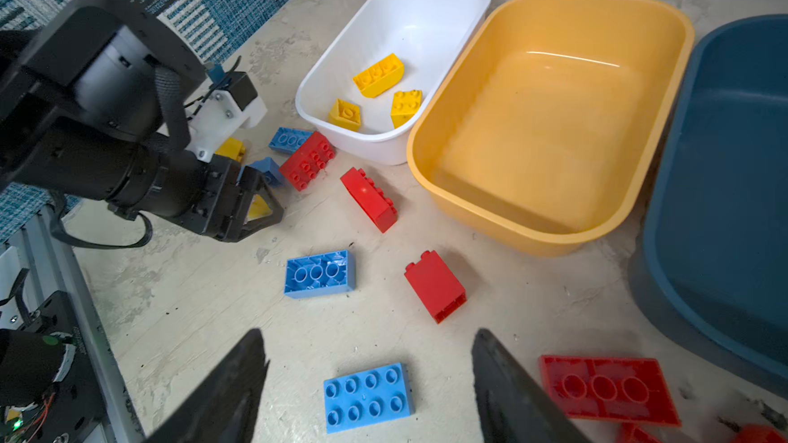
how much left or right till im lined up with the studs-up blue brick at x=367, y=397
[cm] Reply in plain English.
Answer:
Should be 0.2 cm left.
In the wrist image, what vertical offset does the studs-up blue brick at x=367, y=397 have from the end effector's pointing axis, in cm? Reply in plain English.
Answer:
14.8 cm down in the wrist view.
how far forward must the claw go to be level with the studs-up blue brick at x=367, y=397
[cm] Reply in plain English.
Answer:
7.3 cm forward.
